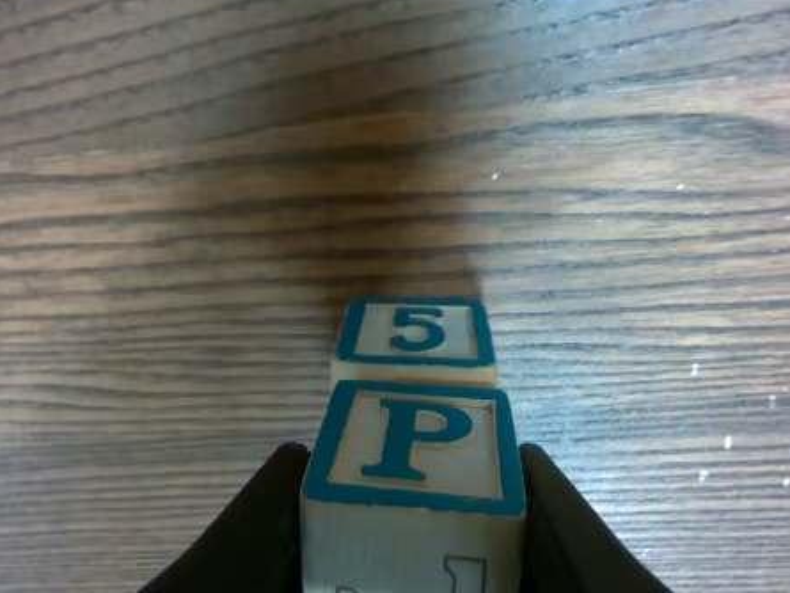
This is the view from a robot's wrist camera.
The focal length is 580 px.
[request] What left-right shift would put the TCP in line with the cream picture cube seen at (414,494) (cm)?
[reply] right 0.4 cm
